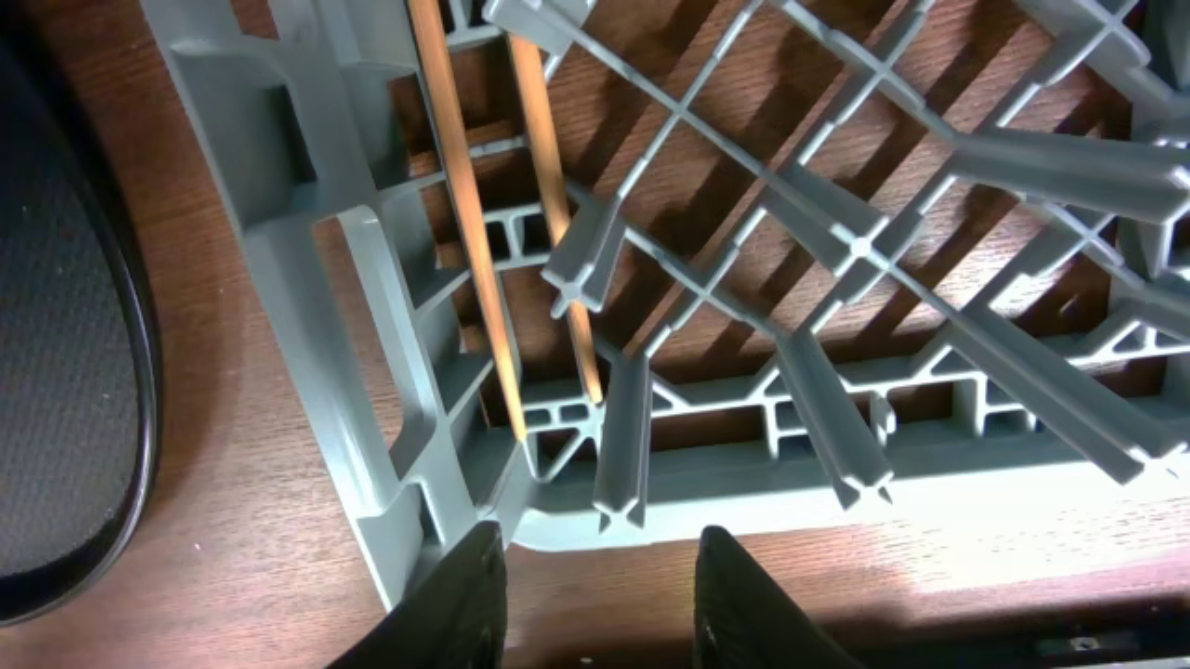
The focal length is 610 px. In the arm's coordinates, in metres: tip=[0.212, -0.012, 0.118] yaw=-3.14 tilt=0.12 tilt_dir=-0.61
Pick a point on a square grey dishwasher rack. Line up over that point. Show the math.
Square grey dishwasher rack: pixel (300, 84)
Going straight down, the gripper lands at: (628, 305)
Gap right in the picture ≈ -0.064 m
Gap up in the picture ≈ 0.070 m
Picture right, in the arm's axes = (cos(yaw), sin(yaw)) = (cos(-3.14), sin(-3.14)) = (-1.000, -0.002)
Picture up, in the arm's axes = (-sin(yaw), cos(yaw)) = (0.002, -1.000)
Move = gap right × picture right + gap up × picture up = -0.064 × (-1.000, -0.002) + 0.070 × (0.002, -1.000) = (0.064, -0.070) m
Goal = tip + move = (0.212, -0.012) + (0.064, -0.070) = (0.276, -0.082) m
Distance to move = √(0.064² + (-0.070)²) = 0.095 m
Lined up before moving (within 0.02 m)? 0.095 ≥ 0.02, so no
